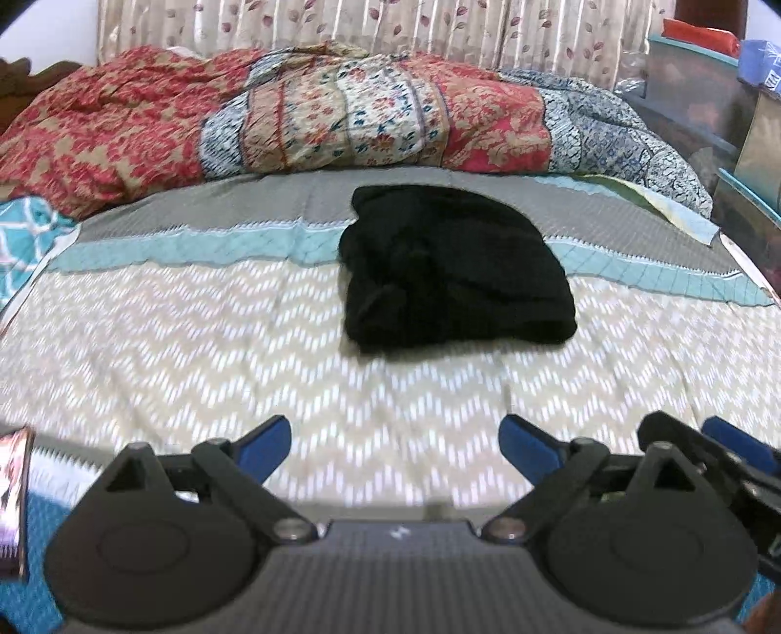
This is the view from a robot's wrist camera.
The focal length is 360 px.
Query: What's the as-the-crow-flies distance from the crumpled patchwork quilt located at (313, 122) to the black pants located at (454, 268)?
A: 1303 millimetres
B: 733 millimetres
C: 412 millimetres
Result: C
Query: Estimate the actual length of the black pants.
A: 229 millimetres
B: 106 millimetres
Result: A
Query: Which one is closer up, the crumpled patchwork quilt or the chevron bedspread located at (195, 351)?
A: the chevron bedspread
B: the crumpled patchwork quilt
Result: A
